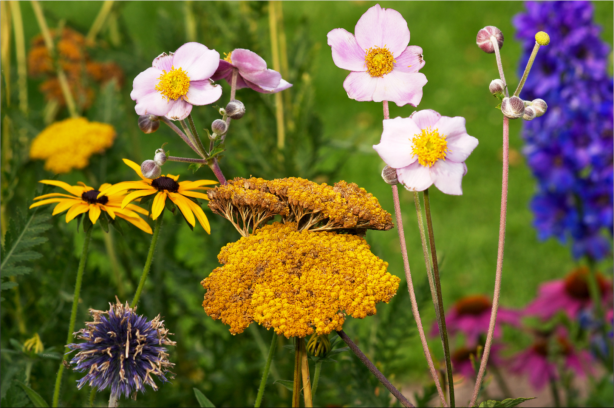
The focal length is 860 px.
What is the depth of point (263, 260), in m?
0.409
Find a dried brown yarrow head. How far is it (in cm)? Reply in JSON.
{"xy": [299, 205], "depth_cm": 41.6}
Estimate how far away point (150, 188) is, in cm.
43.9
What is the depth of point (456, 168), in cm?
39.4
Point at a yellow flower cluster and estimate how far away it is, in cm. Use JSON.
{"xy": [296, 281], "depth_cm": 40.3}
